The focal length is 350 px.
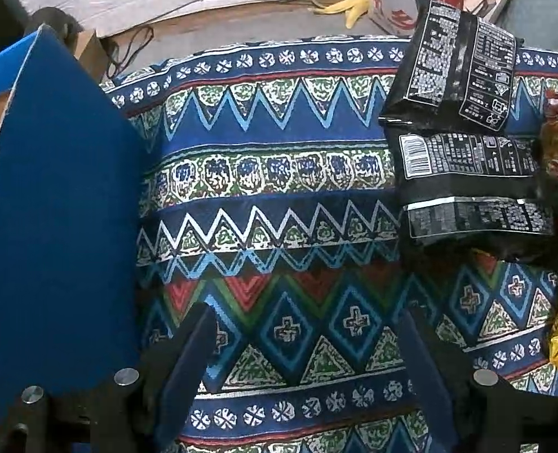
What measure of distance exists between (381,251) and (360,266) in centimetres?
1.5

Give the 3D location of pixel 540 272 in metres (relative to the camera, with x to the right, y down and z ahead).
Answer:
(0.170, 0.032, 0.178)

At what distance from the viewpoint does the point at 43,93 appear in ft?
0.36

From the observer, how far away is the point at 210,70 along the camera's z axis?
0.685 ft

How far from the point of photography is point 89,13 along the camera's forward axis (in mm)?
652

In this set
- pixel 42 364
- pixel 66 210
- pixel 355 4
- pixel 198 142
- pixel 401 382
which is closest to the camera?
pixel 42 364

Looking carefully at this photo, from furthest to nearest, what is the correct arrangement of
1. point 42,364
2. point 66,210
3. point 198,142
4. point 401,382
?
point 198,142 → point 401,382 → point 66,210 → point 42,364

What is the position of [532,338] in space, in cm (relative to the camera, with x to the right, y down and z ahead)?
(15.8, 7.2, 16.6)

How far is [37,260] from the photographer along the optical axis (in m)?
0.10

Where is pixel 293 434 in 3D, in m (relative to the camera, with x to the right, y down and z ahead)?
(0.005, 0.105, 0.151)

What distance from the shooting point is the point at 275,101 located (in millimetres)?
206

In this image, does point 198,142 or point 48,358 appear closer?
point 48,358

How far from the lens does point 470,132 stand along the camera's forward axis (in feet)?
0.58

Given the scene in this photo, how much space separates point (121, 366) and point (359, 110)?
0.20 m

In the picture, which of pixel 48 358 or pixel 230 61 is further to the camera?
pixel 230 61

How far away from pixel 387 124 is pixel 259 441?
0.631 ft

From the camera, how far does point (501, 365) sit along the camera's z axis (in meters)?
0.16

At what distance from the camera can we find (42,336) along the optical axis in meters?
0.10

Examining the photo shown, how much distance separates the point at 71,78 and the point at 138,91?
95mm

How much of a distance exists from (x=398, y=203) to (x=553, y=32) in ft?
2.45

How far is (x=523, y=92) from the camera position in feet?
0.65

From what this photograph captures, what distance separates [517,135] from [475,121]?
0.06 m
